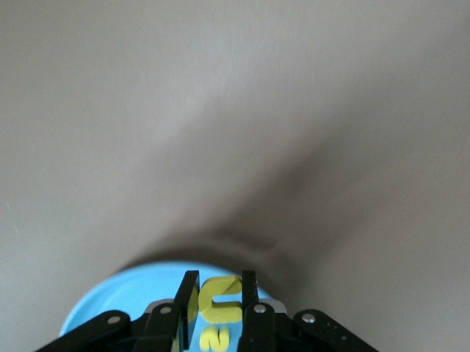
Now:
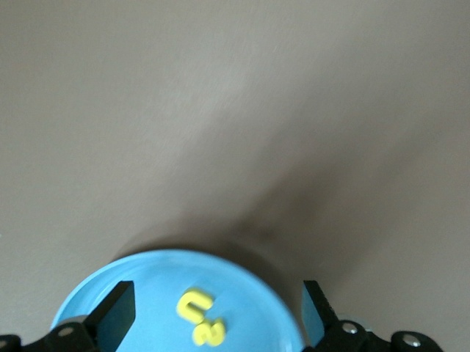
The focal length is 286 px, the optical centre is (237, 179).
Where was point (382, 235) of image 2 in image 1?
[388, 267]
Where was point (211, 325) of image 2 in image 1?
[216, 335]
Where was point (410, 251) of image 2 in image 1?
[411, 283]
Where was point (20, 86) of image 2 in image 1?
[50, 87]
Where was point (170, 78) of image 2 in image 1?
[203, 97]
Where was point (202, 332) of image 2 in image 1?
[207, 341]
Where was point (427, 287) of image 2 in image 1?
[421, 317]
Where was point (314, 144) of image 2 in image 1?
[336, 177]
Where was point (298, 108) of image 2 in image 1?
[326, 140]
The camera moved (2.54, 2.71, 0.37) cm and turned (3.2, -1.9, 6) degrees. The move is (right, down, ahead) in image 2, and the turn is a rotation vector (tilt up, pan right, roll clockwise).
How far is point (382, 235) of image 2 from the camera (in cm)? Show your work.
Same point in image 1: (388, 267)
Lens distortion: small
With the camera's turn undone = (388, 267) rotated by (-3.2, 1.9, -6) degrees = (413, 269)
Parallax in y = 269 − 235 = 34 px
Pixels from centre = 269 − 179 = 90 px
Depth = (focal length × move down − pixels from centre × move ahead) ÷ parallax = (286 × 2.71 − 90 × 0.37) ÷ 34 = (775.06 − 33.3) ÷ 34 = 741.76 ÷ 34 = 21.8 cm
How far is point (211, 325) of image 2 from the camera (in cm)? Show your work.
Same point in image 1: (216, 335)
Lens distortion: small
With the camera's turn undone = (216, 335) rotated by (-3.2, 1.9, -6) degrees = (243, 357)
Parallax in x = 243 − 211 = 32 px
Pixels from centre = 243 − 237 = 6 px
Depth = (focal length × move right − pixels from centre × move ahead) ÷ parallax = (286 × 2.54 − 6 × 0.37) ÷ 32 = (726.44 − 2.22) ÷ 32 = 724.22 ÷ 32 = 22.6 cm
